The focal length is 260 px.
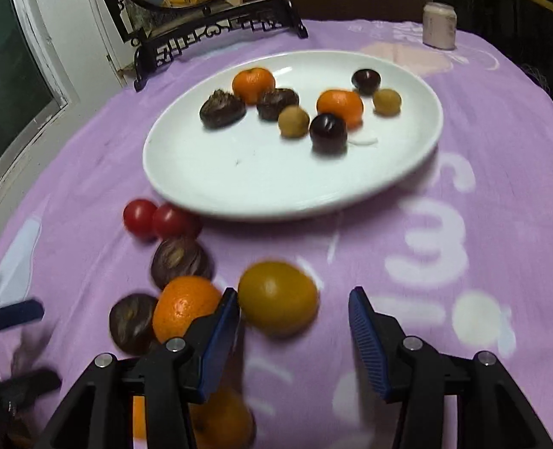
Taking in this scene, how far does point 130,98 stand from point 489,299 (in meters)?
0.621

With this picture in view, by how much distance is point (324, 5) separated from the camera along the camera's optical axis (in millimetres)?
848

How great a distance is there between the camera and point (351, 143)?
191 mm

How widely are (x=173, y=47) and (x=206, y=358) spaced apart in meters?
0.647

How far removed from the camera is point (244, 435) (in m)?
0.083

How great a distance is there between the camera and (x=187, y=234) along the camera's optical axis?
0.541 feet

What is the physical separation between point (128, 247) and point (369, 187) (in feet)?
0.583

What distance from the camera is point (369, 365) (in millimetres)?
80

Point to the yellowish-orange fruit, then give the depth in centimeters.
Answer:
[278, 298], 11.0 centimeters

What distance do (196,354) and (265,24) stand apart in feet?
2.081

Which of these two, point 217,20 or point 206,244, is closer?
point 206,244

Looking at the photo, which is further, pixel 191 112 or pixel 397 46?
pixel 397 46

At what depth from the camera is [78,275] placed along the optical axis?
176mm

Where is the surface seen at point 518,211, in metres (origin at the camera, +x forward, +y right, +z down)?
(0.124, 0.167, -0.010)

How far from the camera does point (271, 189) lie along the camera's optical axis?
17.7cm

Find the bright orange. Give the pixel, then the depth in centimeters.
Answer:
(185, 307), 10.8 centimeters

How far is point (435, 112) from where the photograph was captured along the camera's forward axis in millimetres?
157

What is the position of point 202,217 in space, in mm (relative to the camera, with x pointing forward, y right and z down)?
(182, -52, -5)

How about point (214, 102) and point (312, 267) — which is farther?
point (214, 102)

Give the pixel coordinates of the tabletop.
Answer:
[534,187]
